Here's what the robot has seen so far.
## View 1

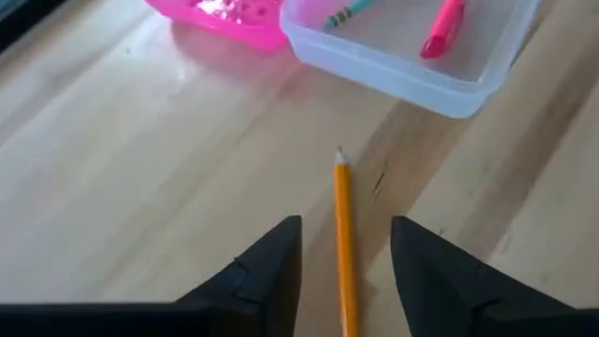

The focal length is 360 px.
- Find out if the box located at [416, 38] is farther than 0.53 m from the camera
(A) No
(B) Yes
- A
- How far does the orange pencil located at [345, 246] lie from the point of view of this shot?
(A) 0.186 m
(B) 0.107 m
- A
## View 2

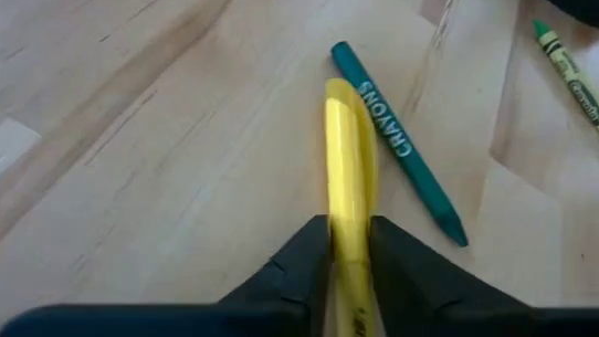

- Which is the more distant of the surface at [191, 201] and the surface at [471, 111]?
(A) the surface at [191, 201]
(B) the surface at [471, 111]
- B
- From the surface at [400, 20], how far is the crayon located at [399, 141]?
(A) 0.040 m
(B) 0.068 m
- B
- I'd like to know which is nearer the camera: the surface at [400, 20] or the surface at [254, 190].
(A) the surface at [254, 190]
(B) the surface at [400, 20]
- A
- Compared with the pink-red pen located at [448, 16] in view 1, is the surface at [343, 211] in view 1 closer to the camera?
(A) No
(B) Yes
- B
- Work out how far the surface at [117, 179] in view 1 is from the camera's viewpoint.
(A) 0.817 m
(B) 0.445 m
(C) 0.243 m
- C
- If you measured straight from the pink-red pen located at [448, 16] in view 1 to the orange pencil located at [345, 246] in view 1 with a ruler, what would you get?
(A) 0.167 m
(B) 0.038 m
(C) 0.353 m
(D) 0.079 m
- A
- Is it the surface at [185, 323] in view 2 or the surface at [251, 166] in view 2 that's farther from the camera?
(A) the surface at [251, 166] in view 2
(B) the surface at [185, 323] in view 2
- A
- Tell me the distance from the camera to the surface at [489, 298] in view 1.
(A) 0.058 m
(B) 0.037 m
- A
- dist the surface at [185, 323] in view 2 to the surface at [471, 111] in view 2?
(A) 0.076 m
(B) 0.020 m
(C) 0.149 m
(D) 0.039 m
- C
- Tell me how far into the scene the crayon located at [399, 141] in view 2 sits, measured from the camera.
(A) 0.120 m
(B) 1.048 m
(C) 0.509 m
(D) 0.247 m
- A
